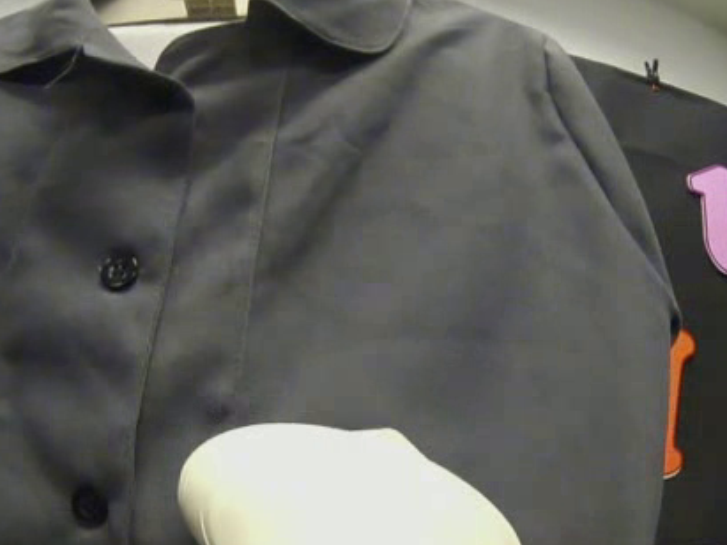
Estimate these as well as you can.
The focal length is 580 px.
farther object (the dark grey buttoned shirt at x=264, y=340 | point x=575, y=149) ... Point x=575, y=149.
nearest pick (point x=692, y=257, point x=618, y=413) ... Point x=618, y=413.
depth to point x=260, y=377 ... 21.4 cm.
